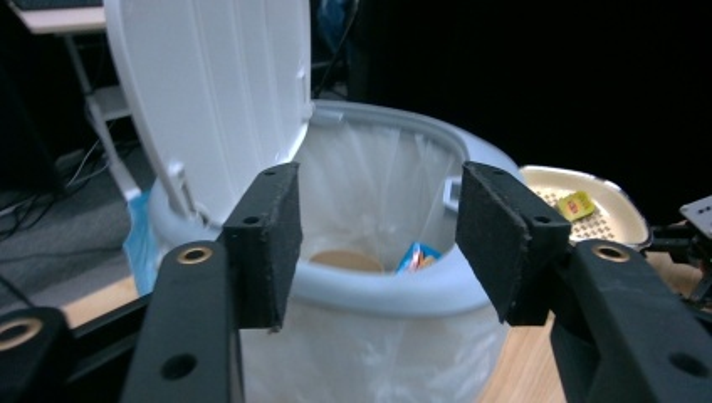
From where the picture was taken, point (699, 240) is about 45 cm away.
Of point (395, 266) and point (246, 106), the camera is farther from point (395, 266).
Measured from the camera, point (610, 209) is 44 cm away.
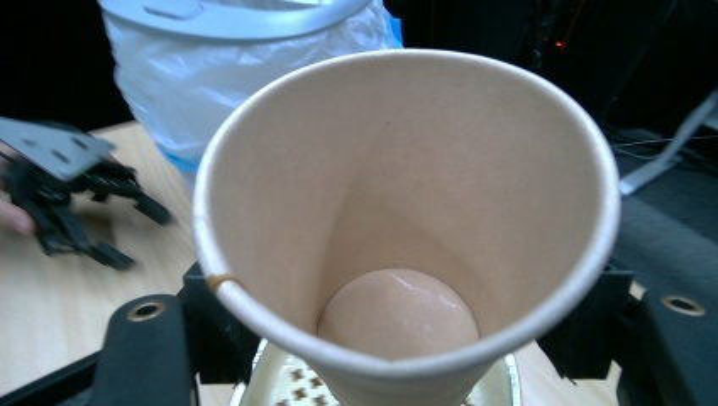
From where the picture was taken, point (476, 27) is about 167 cm away.
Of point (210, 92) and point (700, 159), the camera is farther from point (700, 159).
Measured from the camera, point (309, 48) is 25 cm away.
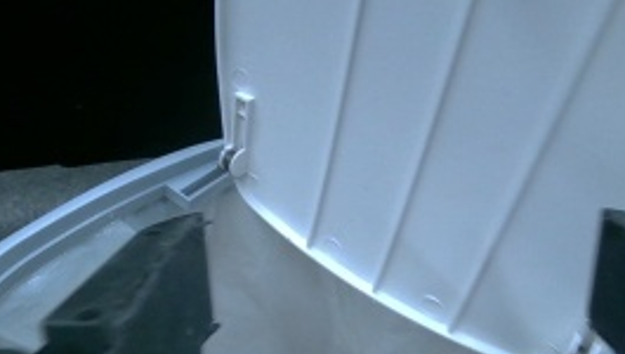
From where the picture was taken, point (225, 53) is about 20 cm away.
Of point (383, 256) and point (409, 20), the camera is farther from point (383, 256).
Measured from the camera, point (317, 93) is 18 cm away.
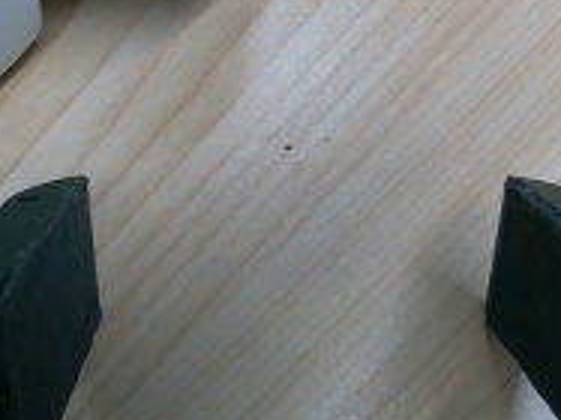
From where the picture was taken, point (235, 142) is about 12 cm away.
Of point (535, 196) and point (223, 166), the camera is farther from point (223, 166).
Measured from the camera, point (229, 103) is 13 cm away.
